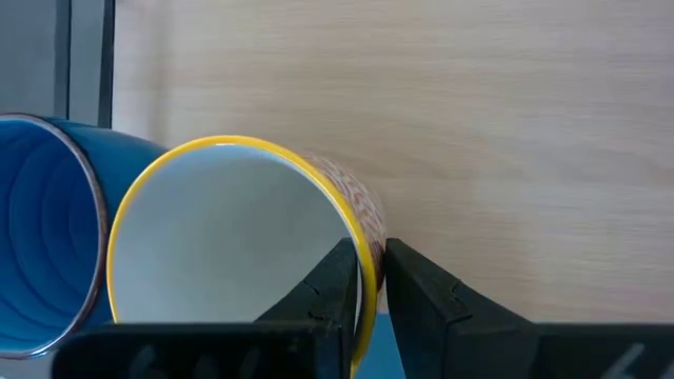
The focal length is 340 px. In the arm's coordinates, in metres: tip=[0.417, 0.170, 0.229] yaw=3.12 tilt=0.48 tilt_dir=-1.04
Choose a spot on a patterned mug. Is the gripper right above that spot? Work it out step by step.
Patterned mug: at (233, 242)
Going straight down, the gripper lands at: (371, 252)
Offset right in the picture: about -0.058 m
Offset up in the picture: about 0.001 m
Picture right, in the arm's axes = (cos(yaw), sin(yaw)) = (cos(3.12), sin(3.12)) = (-1.000, 0.022)
Picture up, in the arm's axes = (-sin(yaw), cos(yaw)) = (-0.022, -1.000)
Move = offset right * picture right + offset up * picture up = -0.058 * (-1.000, 0.022) + 0.001 * (-0.022, -1.000) = (0.058, -0.002) m
Goal = tip + move = (0.417, 0.170) + (0.058, -0.002) = (0.475, 0.168) m
Length of the move = sqrt(0.058^2 + (-0.002)^2) = 0.058 m
Lined up (within 0.02 m)? 0.058 >= 0.02, so no
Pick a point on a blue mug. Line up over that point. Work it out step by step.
Blue mug: at (43, 242)
Going straight down, the gripper lands at: (371, 252)
Offset right in the picture: about -0.154 m
Offset up in the picture: about 0.000 m
Picture right, in the arm's axes = (cos(yaw), sin(yaw)) = (cos(3.12), sin(3.12)) = (-1.000, 0.022)
Picture up, in the arm's axes = (-sin(yaw), cos(yaw)) = (-0.022, -1.000)
Move = offset right * picture right + offset up * picture up = -0.154 * (-1.000, 0.022) + 0.000 * (-0.022, -1.000) = (0.154, -0.003) m
Goal = tip + move = (0.417, 0.170) + (0.154, -0.003) = (0.571, 0.167) m
Length of the move = sqrt(0.154^2 + (-0.003)^2) = 0.154 m
Lined up already (within 0.02 m)? 0.154 >= 0.02, so no
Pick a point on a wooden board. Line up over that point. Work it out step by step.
Wooden board: at (475, 105)
Going straight down, the gripper lands at: (371, 252)
Offset right in the picture: about 0.042 m
Offset up in the picture: about 0.068 m
Picture right, in the arm's axes = (cos(yaw), sin(yaw)) = (cos(3.12), sin(3.12)) = (-1.000, 0.022)
Picture up, in the arm's axes = (-sin(yaw), cos(yaw)) = (-0.022, -1.000)
Move = offset right * picture right + offset up * picture up = 0.042 * (-1.000, 0.022) + 0.068 * (-0.022, -1.000) = (-0.043, -0.067) m
Goal = tip + move = (0.417, 0.170) + (-0.043, -0.067) = (0.374, 0.103) m
Length of the move = sqrt((-0.043)^2 + (-0.067)^2) = 0.080 m
Lined up already (within 0.02 m)? 0.080 >= 0.02, so no
